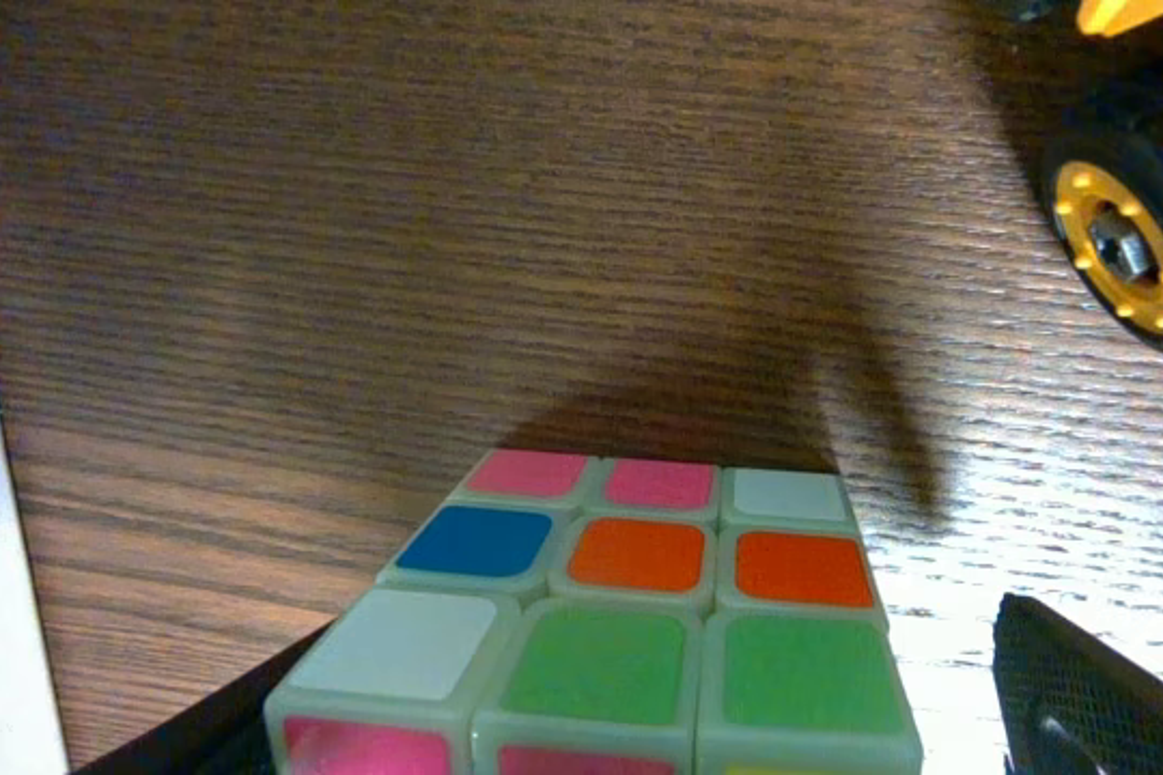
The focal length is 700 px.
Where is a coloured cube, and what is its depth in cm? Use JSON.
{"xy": [373, 700], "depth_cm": 6.0}
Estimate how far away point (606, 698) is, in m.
0.061
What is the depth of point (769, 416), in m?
0.108
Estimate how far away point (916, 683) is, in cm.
12.0
